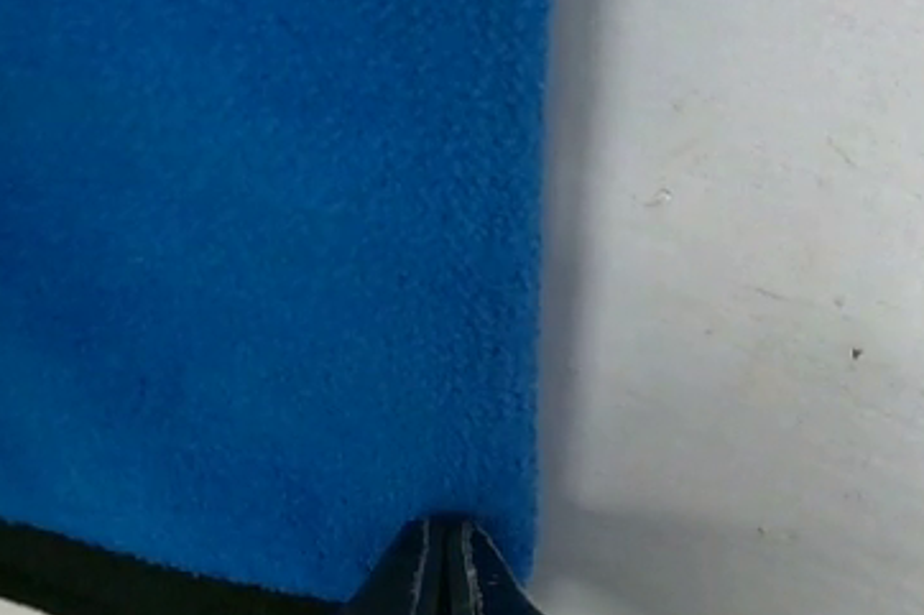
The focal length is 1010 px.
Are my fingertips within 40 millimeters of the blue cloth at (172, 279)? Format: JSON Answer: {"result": false}
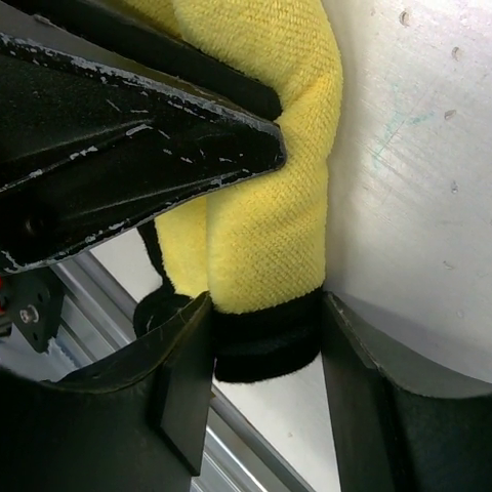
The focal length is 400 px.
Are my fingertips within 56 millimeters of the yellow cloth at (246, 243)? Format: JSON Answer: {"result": true}
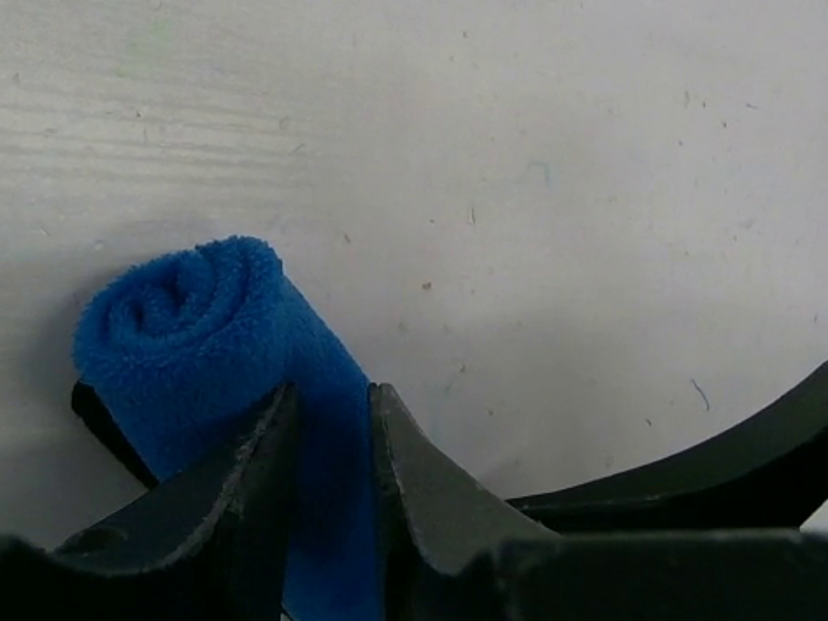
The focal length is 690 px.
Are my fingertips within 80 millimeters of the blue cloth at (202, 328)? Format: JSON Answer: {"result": true}
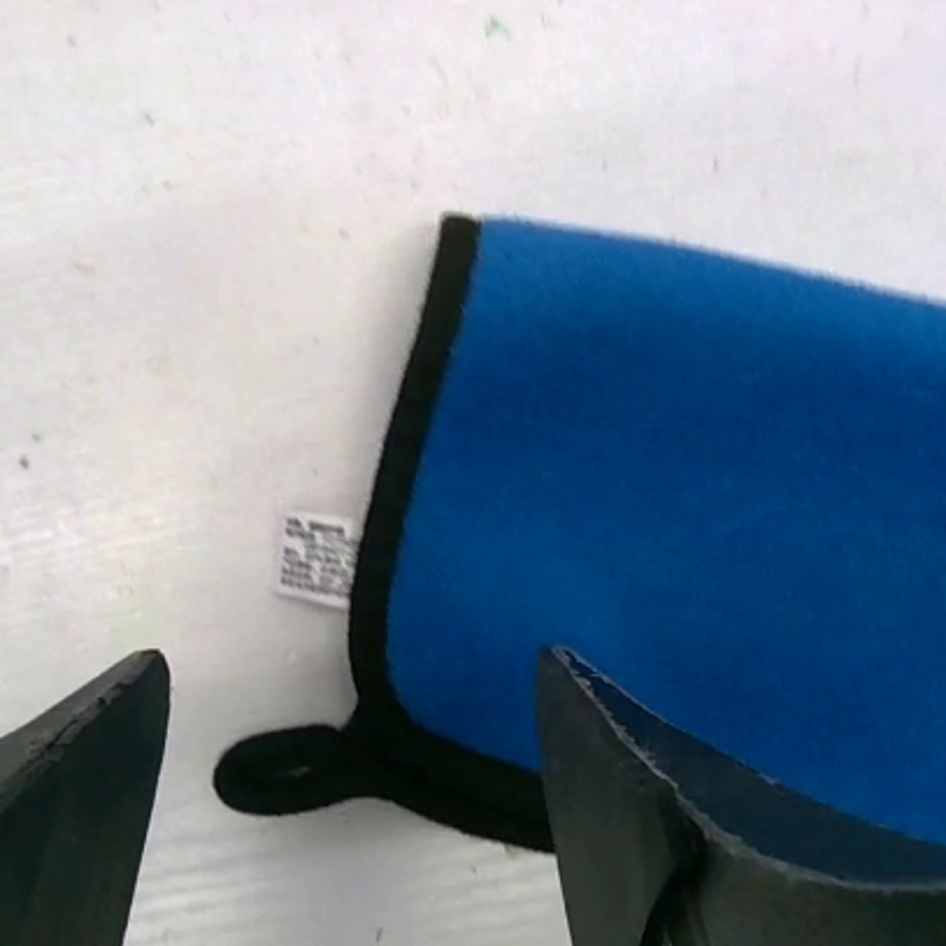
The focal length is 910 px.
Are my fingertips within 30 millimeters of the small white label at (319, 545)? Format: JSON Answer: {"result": false}
